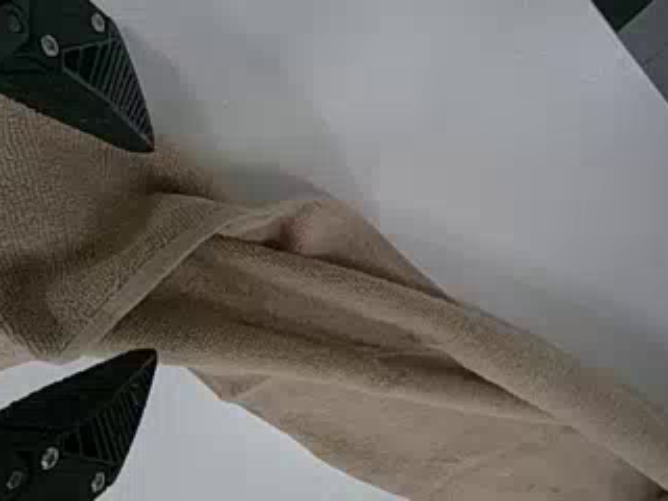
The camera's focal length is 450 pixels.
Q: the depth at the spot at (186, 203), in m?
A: 0.21
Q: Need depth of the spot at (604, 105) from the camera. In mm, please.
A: 228
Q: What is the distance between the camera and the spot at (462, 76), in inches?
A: 9
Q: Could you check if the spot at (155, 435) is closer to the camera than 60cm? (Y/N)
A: Y
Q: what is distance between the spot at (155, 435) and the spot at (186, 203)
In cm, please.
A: 23
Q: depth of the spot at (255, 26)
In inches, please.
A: 8
